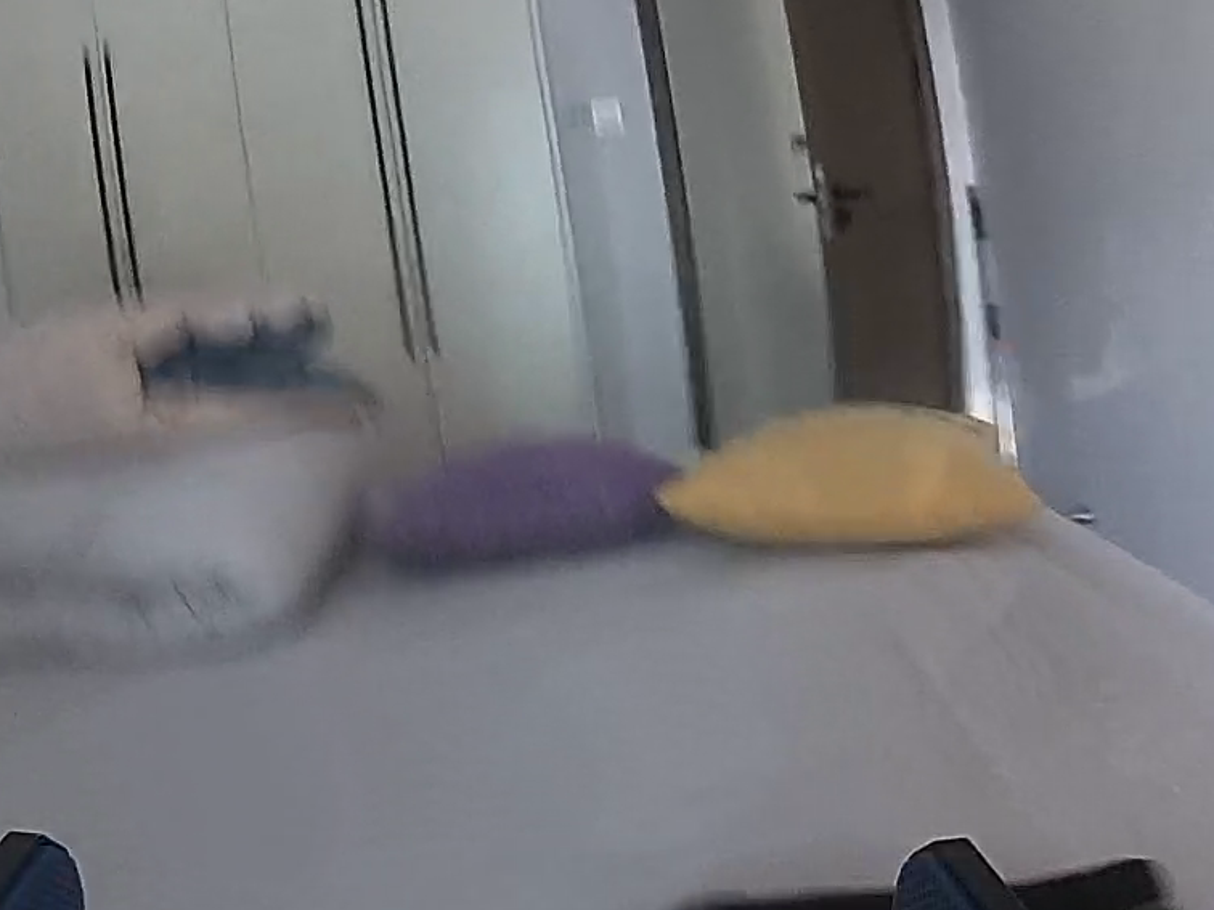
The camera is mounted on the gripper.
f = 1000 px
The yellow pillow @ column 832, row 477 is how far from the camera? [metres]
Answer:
Approx. 1.135 metres
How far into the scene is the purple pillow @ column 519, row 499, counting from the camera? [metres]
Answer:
Approx. 1.280 metres
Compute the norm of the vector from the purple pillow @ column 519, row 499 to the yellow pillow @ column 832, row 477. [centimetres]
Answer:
Approx. 39.8 centimetres
